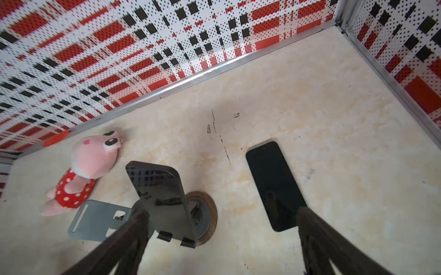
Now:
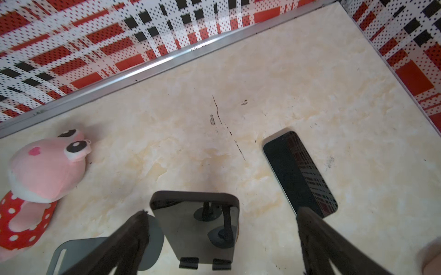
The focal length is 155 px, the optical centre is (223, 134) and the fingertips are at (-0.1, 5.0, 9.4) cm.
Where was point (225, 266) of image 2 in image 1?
[190, 244]
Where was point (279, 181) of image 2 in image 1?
[256, 186]
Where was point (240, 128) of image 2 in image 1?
[230, 136]
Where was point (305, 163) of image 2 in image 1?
[283, 172]
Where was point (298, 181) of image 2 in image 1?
[274, 188]
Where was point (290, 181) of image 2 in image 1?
[266, 188]
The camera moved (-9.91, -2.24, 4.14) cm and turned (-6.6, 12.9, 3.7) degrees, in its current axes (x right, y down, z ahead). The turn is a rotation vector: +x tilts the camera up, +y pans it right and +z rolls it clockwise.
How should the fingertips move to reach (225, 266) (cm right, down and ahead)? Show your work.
Same point in image 1: (190, 244)
Lens distortion: small
Without the rotation = (190, 244) rotated by (6.6, -12.9, -3.7) degrees = (162, 228)
Parallax in x = 162 - 225 = -63 px
Pixels from centre = 162 - 223 = -61 px
Depth = (focal length * move right - pixels from centre * move ahead) / parallax = (155 * (-9.91) - (-61) * 4.14) / (-63) = (-1536.05 - (-252.54)) / (-63) = -1283.51 / (-63) = 20.4 cm
Right of the camera ≈ 0.3 cm
Down from the camera ≈ 16.4 cm
Offset = (right, down, depth) - fingertips = (0.3, 16.4, 20.4) - (-0.1, 5.0, 9.4) = (0.4, 11.4, 11.0) cm
Between the fingers? no
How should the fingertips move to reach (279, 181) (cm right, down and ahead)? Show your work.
Same point in image 1: (256, 186)
Lens distortion: small
Without the rotation = (256, 186) rotated by (6.6, -12.9, -3.7) degrees = (223, 165)
Parallax in x = 223 - 279 = -56 px
Pixels from centre = 223 - 223 = 0 px
Depth = (focal length * move right - pixels from centre * move ahead) / parallax = (155 * (-9.91) - 0 * 4.14) / (-56) = (-1536.05 - 0) / (-56) = -1536.05 / (-56) = 27.4 cm
Right of the camera ≈ 10.0 cm
Down from the camera ≈ 7.8 cm
Offset = (right, down, depth) - fingertips = (10.0, 7.8, 27.4) - (-0.1, 5.0, 9.4) = (10.1, 2.8, 18.0) cm
Between the fingers? no
